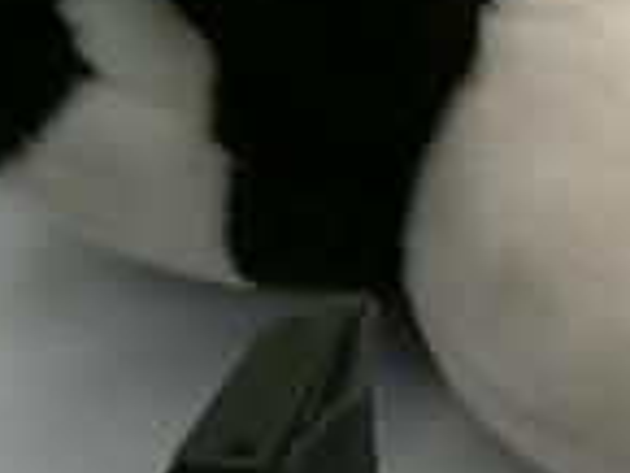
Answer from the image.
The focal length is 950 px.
the surface at x=189, y=128 camera range = 151 millimeters
more remote of the surface at x=336, y=353 and the surface at x=106, y=318 = the surface at x=106, y=318
camera-to-surface at x=445, y=462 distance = 189 millimeters
depth of the surface at x=89, y=80 = 154 millimeters
the surface at x=115, y=297 camera depth = 213 millimeters
distance between the surface at x=189, y=128 and the surface at x=336, y=353 = 68 millimeters
the surface at x=145, y=327 distance from lens = 208 millimeters
